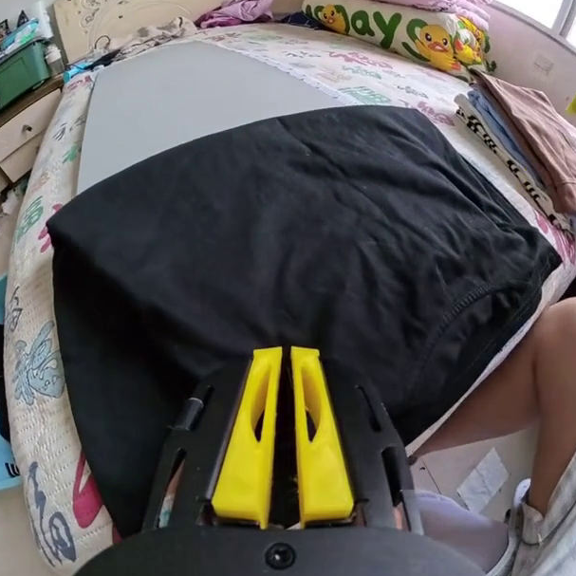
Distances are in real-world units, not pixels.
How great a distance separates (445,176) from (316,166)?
7.69 inches

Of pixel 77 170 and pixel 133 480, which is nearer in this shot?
pixel 133 480

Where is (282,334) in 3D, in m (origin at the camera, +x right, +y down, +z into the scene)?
(-0.004, 0.034, 0.194)

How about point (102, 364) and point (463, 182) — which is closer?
point (102, 364)

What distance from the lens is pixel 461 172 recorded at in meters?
0.363

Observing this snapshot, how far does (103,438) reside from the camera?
14.6 centimetres

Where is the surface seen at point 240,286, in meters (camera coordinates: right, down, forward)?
(-0.037, -0.002, 0.210)

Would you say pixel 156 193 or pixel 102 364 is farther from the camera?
pixel 156 193

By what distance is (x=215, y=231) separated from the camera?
0.238 metres

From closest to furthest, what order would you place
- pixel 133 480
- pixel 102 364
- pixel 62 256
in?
1. pixel 133 480
2. pixel 102 364
3. pixel 62 256

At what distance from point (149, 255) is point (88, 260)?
56 mm

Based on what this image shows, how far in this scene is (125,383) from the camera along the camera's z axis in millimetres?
170

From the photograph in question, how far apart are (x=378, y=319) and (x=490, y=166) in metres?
0.496

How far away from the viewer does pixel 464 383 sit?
0.201 m

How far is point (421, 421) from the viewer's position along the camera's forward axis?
0.182 meters

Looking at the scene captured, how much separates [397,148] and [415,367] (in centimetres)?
31.7

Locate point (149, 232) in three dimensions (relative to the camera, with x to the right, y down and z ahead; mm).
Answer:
(-124, -55, 224)

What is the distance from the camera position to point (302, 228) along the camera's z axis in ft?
0.831

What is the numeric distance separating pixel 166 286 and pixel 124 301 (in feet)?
0.113

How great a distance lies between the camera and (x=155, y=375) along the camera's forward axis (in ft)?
0.572

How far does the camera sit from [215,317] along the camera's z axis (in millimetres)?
187

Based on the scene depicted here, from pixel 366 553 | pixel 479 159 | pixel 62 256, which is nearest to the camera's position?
pixel 366 553

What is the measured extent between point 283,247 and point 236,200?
0.241 feet
